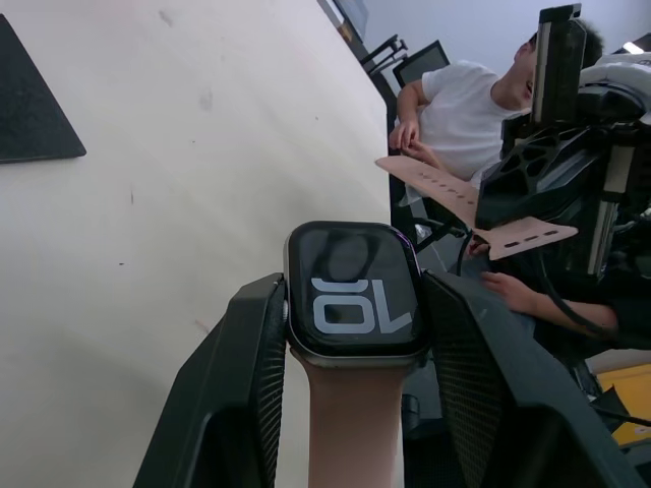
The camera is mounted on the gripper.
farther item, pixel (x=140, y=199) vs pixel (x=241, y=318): Pixel (x=140, y=199).
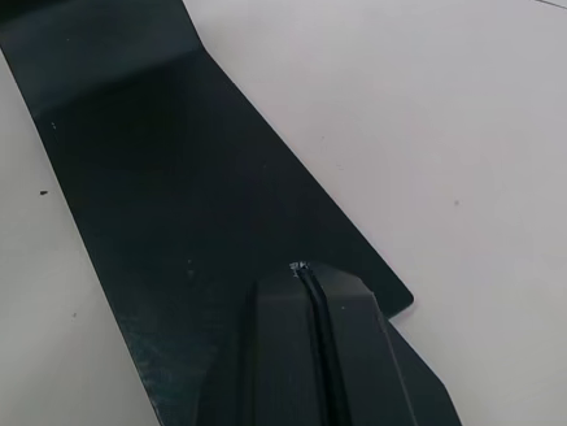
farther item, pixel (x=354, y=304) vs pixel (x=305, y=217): Pixel (x=305, y=217).
